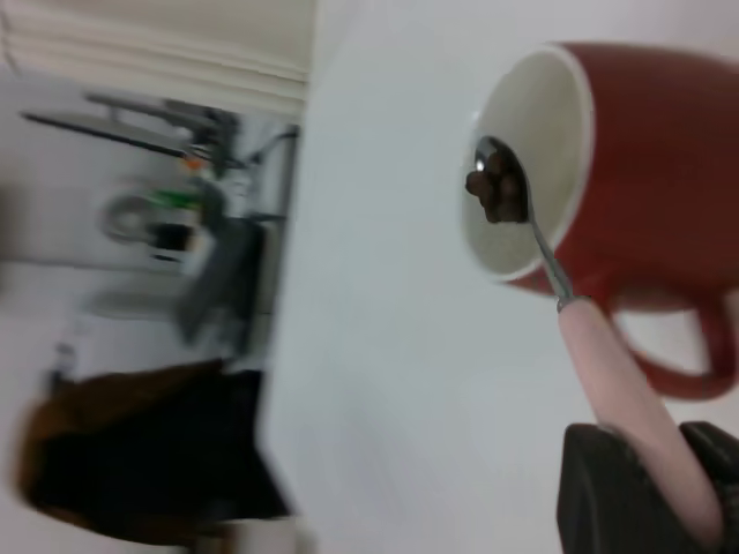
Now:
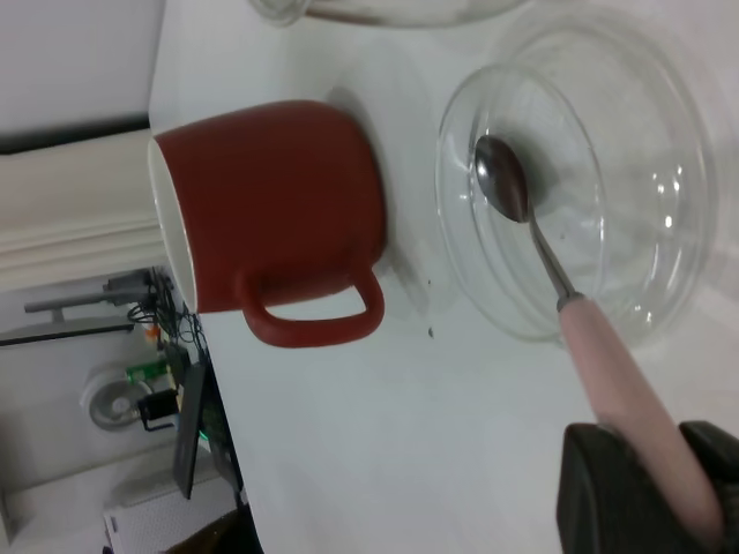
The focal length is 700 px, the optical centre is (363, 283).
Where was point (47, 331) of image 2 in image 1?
[101, 126]
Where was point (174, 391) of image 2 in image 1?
[188, 229]
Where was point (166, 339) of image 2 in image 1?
[206, 178]
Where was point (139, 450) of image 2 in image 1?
[132, 269]
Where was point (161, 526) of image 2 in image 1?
[128, 347]
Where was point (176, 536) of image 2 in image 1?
[139, 361]
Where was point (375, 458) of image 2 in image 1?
[536, 473]
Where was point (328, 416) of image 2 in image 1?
[469, 389]
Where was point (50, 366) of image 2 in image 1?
[78, 154]
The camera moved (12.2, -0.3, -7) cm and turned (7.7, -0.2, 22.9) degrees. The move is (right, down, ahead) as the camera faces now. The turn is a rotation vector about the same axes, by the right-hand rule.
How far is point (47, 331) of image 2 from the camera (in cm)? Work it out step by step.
Match in image 1: (101, 126)
Lens distortion: small
With the camera's turn undone = (101, 126) rotated by (-7.7, 0.2, -22.9) degrees = (85, 332)
Disparity in x = 85 - 47 = 38 px
Pixels from centre = 85 - 363 = -278 px
Depth = (focal length * move right - pixels from centre * move ahead) / disparity = (700 * 12.2 - (-278) * (-7)) / 38 = (8540 - 1946) / 38 = 6594 / 38 = 173.5 cm
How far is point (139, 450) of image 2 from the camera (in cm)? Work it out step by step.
Match in image 1: (132, 269)
Lens distortion: small
With the camera's turn undone = (132, 269) rotated by (-7.7, 0.2, -22.9) degrees = (163, 453)
Disparity in x = 163 - 139 = 24 px
Pixels from centre = 163 - 363 = -200 px
Depth = (focal length * move right - pixels from centre * move ahead) / disparity = (700 * 12.2 - (-200) * (-7)) / 24 = (8540 - 1400) / 24 = 7140 / 24 = 297.5 cm
